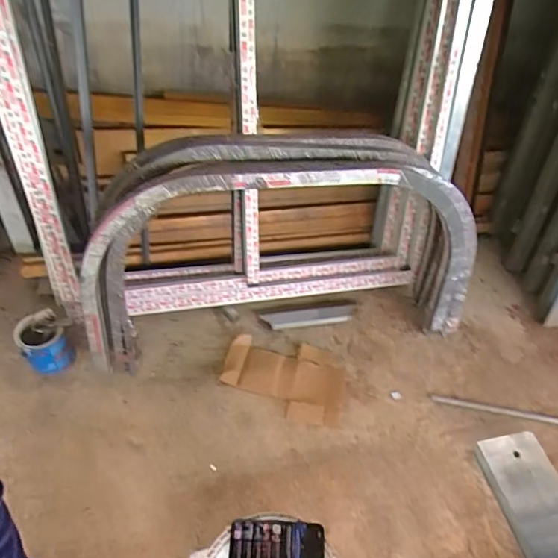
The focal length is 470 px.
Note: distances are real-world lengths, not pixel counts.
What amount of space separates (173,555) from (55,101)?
1.669 metres

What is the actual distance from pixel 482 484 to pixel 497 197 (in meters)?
1.313

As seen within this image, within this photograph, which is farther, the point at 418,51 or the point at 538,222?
the point at 538,222

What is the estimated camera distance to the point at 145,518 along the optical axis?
134.0 cm

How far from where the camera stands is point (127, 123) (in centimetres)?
196.5

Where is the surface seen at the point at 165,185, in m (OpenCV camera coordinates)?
(-0.310, -0.257, 1.296)

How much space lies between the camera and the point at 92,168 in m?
2.083

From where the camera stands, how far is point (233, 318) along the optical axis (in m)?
1.904

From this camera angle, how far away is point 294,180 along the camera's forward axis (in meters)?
1.369

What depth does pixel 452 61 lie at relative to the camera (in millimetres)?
1464

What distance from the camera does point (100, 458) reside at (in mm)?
1426

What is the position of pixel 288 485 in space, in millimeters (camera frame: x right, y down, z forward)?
(29, 637, 1459)

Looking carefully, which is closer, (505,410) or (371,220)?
(505,410)

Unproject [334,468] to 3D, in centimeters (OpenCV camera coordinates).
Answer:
(17.5, 59.4, 148.5)

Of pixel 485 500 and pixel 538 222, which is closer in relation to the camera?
pixel 485 500

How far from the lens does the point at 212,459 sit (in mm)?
1487

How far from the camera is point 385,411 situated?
5.408ft

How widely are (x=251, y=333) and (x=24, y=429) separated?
32.72 inches

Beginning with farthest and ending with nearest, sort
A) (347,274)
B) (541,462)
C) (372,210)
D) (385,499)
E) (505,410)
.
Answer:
(372,210)
(347,274)
(505,410)
(385,499)
(541,462)

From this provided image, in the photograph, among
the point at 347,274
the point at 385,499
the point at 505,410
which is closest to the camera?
the point at 385,499

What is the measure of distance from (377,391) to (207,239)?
962 millimetres

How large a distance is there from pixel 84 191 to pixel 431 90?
144.5 centimetres

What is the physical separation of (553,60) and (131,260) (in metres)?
1.793
